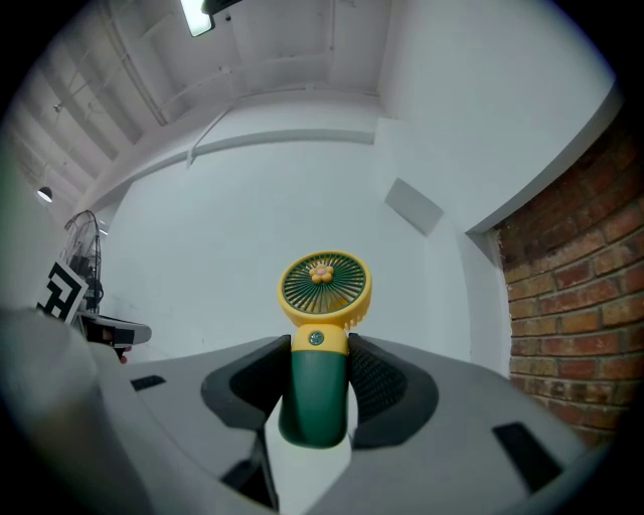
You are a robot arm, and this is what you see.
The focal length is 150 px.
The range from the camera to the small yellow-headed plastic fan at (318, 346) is nine centimetres.
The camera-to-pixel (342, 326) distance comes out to eleven centimetres.
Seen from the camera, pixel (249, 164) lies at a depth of sixty-nine centimetres.
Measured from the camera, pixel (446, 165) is forty-three centimetres away.
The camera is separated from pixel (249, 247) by fifty-three centimetres.
